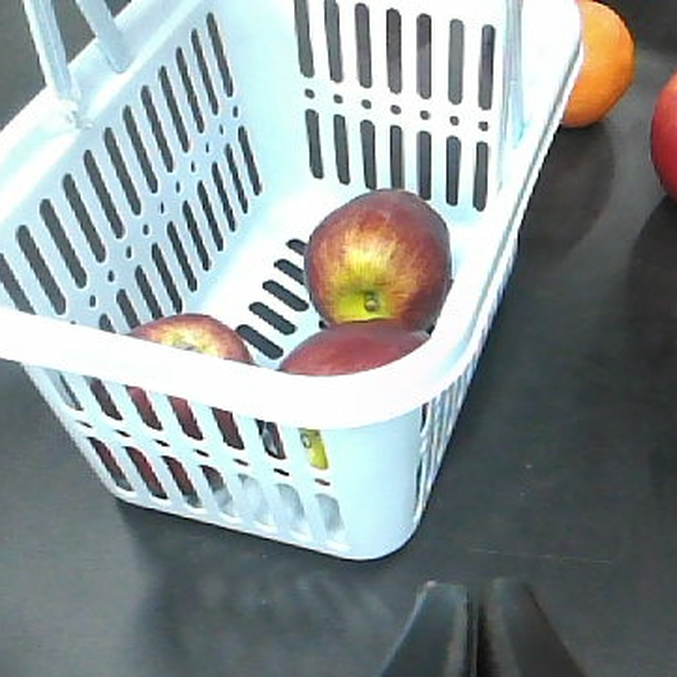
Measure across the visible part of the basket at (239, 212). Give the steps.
Actual size: about 19.8 cm
Edges: (3, 129), (497, 303)
Size in pixels = sqrt((497 - 3)^2 + (303 - 129)^2) = 524 px
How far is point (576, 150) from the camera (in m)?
0.607
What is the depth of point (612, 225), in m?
0.566
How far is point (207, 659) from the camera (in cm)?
38.6
